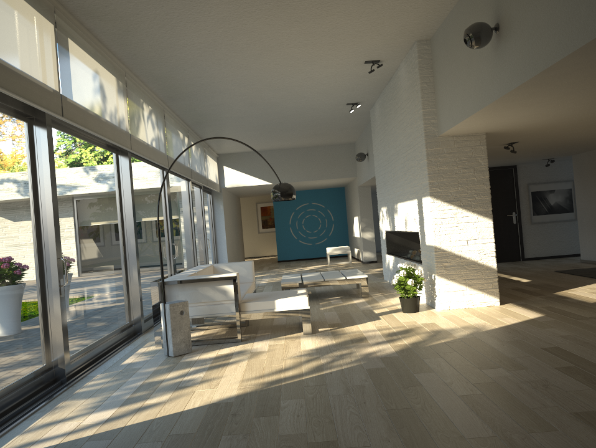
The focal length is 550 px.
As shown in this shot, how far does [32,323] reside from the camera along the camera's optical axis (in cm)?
414

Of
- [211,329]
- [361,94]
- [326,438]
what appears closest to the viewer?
[326,438]

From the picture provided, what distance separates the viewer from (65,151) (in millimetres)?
4792

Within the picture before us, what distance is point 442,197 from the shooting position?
6.22m

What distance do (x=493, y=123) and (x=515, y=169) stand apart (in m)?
6.13

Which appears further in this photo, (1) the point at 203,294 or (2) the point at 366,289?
(2) the point at 366,289

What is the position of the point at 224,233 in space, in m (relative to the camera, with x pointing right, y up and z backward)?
(-1.86, -0.25, -13.90)

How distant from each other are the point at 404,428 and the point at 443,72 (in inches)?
162

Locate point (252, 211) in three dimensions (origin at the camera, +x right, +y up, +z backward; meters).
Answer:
(-1.76, 0.48, -21.19)

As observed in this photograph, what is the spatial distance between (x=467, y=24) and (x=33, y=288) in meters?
4.29

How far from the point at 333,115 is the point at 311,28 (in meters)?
4.61

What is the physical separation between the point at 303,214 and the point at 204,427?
47.2 feet

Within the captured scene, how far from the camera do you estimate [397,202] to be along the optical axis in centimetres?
811

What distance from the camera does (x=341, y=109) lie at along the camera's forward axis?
9696 mm

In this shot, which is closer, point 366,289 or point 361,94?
point 366,289

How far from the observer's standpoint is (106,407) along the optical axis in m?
3.58

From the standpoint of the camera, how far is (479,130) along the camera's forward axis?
6.04 m

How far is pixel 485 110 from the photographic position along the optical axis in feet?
16.0

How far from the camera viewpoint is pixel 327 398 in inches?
134

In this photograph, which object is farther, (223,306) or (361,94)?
(361,94)

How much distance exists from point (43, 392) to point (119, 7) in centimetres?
316

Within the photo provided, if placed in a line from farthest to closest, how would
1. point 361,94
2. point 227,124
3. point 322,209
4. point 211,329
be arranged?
1. point 322,209
2. point 227,124
3. point 361,94
4. point 211,329

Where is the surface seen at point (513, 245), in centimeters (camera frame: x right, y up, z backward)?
(439, -43, -1128)
